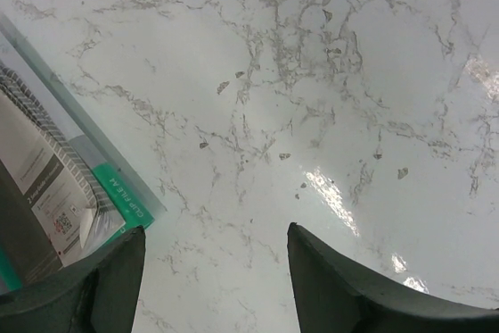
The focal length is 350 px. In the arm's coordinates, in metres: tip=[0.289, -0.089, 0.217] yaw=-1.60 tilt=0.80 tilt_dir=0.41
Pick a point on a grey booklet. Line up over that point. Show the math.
Grey booklet: pixel (0, 187)
Spot straight below the gripper: (302, 173)
Gap right in the picture ~ -0.355 m
Gap up in the picture ~ -0.026 m
Picture right, in the arm's axes = (cos(yaw), sin(yaw)) = (cos(-1.60), sin(-1.60)) = (-0.029, -1.000)
Picture up, in the arm's axes = (-sin(yaw), cos(yaw)) = (1.000, -0.029)
Move = gap right * picture right + gap up * picture up = -0.355 * (-0.029, -1.000) + (-0.026) * (1.000, -0.029) = (-0.016, 0.356) m
Target = tip + move = (0.289, -0.089) + (-0.016, 0.356) = (0.273, 0.267) m
Length of the move = sqrt((-0.016)**2 + 0.356**2) = 0.356 m
Lined up before the move (within 0.02 m)? 0.356 >= 0.02, so no
